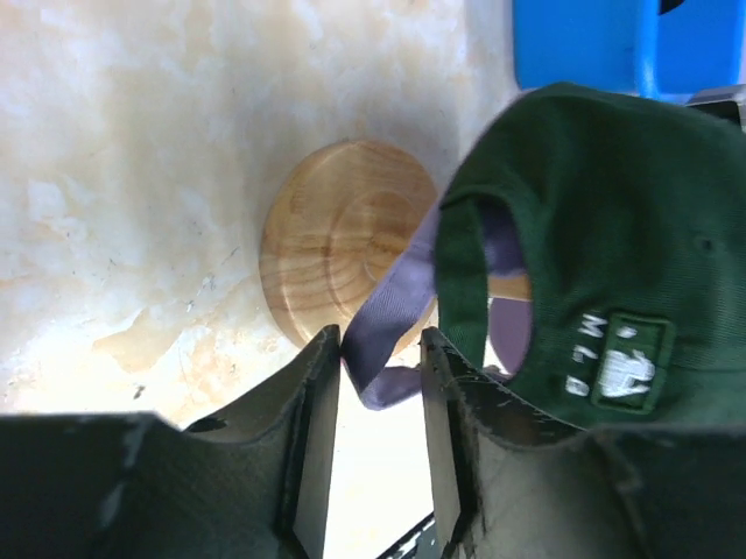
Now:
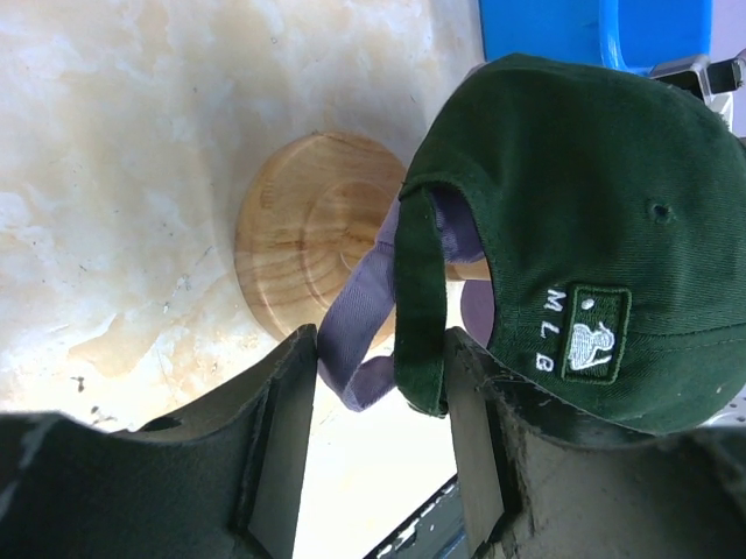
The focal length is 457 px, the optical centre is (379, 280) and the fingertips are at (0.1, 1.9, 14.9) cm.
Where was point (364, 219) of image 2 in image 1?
[389, 229]
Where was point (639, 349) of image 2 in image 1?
[677, 383]
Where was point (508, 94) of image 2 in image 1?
[556, 119]
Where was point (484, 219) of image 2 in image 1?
[529, 238]
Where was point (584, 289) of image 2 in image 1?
[623, 317]
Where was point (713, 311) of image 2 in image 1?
out of view
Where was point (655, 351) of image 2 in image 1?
[694, 385]
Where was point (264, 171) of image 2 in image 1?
[295, 176]
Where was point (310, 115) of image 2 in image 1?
[343, 123]
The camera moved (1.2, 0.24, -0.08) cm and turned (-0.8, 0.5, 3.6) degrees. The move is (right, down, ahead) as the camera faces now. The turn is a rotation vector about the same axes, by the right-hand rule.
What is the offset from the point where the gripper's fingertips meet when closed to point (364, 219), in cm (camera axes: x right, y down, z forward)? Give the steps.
Same point in image 1: (389, 229)
Lens distortion: small
Corrected for the turn = (389, 229) rotated by (0.8, -0.5, -3.6) degrees = (382, 222)
Disparity in x = 382 - 364 = 18 px
Pixels from centre = 382 - 379 = 3 px
Depth = (focal length * move right - pixels from centre * move ahead) / disparity = (457 * 1.2 - 3 * (-0.08)) / 18 = (548.4 - (-0.24)) / 18 = 548.64 / 18 = 30.5 cm
Right of the camera = (x - centre x) * depth / focal length = (364 - 379) * 30.5 / 457 = -1.0 cm
Down from the camera = (y - centre y) * depth / focal length = (219 - 280) * 30.5 / 457 = -4.1 cm
From the fingertips = (right, down, depth) - fingertips = (-1.0, -4.1, 30.5) - (0.1, 1.9, 14.9) = (-1.1, -6.0, 15.6) cm
Between the fingers? no
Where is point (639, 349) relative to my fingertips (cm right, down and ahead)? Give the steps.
Same point in image 1: (677, 383)
Lens distortion: small
Corrected for the turn = (677, 383) rotated by (0.8, -0.5, -3.6) degrees = (676, 357)
Disparity in x = 676 - 639 = 37 px
Pixels from centre = 676 - 379 = 297 px
Depth = (focal length * move right - pixels from centre * move ahead) / disparity = (457 * 1.2 - 297 * (-0.08)) / 37 = (548.4 - (-23.76)) / 37 = 572.16 / 37 = 15.5 cm
Right of the camera = (x - centre x) * depth / focal length = (639 - 379) * 15.5 / 457 = 8.8 cm
Down from the camera = (y - centre y) * depth / focal length = (349 - 280) * 15.5 / 457 = 2.3 cm
From the fingertips = (right, down, depth) - fingertips = (8.8, 2.3, 15.5) - (0.1, 1.9, 14.9) = (8.7, 0.4, 0.6) cm
Between the fingers? no
